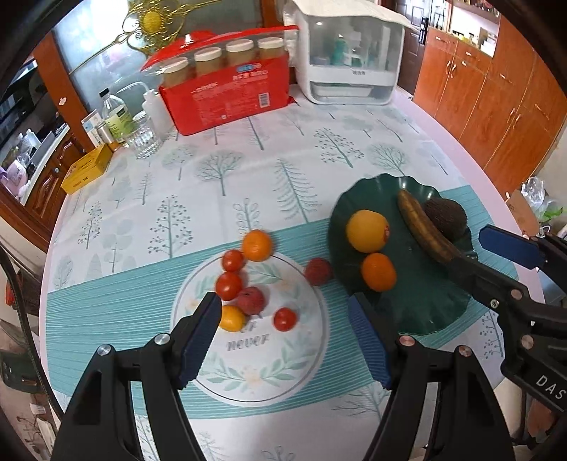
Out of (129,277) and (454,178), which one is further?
(454,178)

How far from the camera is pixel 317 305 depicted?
0.835 feet

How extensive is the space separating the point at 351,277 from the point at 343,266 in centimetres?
1.7

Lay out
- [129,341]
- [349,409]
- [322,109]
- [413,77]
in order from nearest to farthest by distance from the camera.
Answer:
[349,409], [129,341], [322,109], [413,77]

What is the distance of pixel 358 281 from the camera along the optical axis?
0.799 feet

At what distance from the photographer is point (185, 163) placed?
0.398 meters

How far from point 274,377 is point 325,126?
0.467 m

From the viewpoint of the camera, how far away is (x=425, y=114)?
1.521ft

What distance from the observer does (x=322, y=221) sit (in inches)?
12.20

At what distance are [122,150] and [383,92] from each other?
758 millimetres

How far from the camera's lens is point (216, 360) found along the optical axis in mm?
228

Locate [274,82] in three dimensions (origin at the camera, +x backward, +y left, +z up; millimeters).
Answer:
(-396, 17, 353)

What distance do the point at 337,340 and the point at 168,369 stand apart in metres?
0.214

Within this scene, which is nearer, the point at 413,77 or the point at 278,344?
the point at 278,344

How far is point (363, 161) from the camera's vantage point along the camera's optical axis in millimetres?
365

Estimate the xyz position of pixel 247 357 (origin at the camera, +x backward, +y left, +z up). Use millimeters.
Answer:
(-229, 41, -139)

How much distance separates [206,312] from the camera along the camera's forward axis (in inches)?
3.83

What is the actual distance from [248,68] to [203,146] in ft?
0.647

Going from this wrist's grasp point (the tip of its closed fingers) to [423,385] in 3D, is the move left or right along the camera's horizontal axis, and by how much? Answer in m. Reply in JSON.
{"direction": "right", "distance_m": 0.047}

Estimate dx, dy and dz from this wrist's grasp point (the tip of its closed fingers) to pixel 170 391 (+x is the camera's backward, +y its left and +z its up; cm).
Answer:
(8.0, 3.5, -1.3)

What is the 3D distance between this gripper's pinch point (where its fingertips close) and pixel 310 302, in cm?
13.7

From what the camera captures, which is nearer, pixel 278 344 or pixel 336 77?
pixel 278 344

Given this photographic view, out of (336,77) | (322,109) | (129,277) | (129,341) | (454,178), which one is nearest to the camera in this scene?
(129,341)

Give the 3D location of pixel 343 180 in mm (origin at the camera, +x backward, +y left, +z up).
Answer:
(-345, -102, 99)

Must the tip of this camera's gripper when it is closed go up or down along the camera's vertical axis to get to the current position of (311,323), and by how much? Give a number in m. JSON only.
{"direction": "down", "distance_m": 0.065}

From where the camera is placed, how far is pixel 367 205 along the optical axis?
0.303m

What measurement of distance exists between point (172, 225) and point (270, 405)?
0.991 ft
